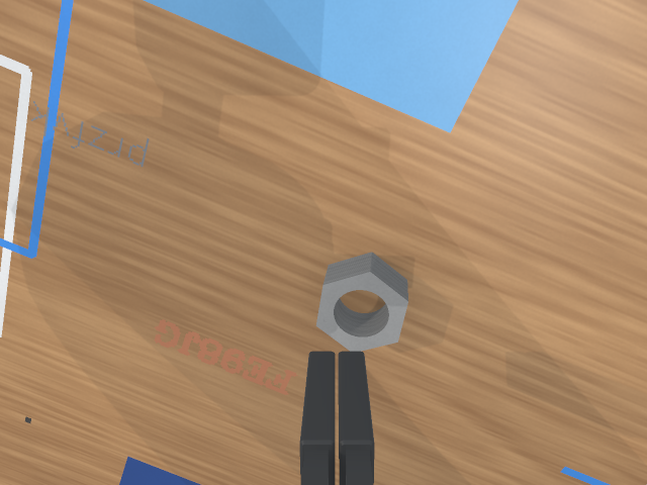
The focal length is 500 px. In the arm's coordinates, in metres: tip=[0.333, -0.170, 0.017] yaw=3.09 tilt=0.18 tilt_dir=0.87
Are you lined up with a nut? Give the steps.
Nut: pixel (358, 323)
Spot straight below the gripper: (353, 273)
Gap right in the picture ≈ 0.003 m
Gap up in the picture ≈ -0.015 m
Picture right, in the arm's axes = (cos(yaw), sin(yaw)) = (cos(3.09), sin(3.09)) = (-0.999, 0.052)
Picture up, in the arm's axes = (-sin(yaw), cos(yaw)) = (-0.052, -0.999)
Move = gap right × picture right + gap up × picture up = 0.003 × (-0.999, 0.052) + (-0.015) × (-0.052, -0.999) = (-0.002, 0.015) m
Goal = tip + move = (0.333, -0.170) + (-0.002, 0.015) = (0.331, -0.155) m
Length of the move = √((-0.002)² + 0.015²) = 0.015 m
Lined up (within 0.02 m)? 0.015 < 0.02, so yes
